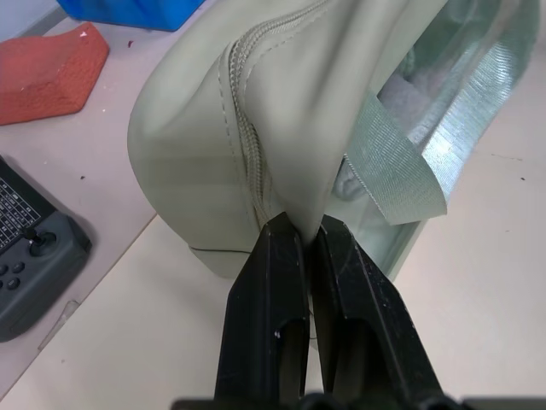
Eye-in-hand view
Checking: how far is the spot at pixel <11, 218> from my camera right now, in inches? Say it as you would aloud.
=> Ten inches.
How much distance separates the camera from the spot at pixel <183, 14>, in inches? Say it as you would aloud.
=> Sixteen inches.
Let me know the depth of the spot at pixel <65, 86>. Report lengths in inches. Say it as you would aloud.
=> Fourteen inches.
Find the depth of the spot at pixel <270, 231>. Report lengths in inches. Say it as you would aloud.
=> Three inches.
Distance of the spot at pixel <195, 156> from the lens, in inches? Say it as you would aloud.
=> Four inches.
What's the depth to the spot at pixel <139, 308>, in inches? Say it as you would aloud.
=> Nine inches.
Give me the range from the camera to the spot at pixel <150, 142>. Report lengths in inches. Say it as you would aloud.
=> Four inches.
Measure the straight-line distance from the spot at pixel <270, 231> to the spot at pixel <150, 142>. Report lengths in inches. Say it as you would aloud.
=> Two inches.
